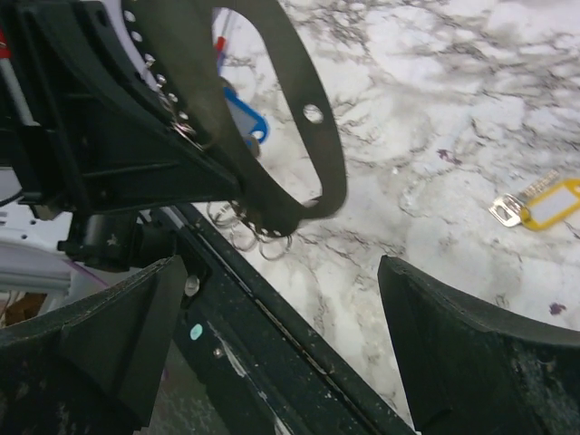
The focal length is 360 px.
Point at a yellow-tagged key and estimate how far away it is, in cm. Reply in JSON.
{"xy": [550, 207], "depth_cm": 25.9}
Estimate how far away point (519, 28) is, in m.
0.31
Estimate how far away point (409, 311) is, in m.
0.11
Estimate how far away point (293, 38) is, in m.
0.14
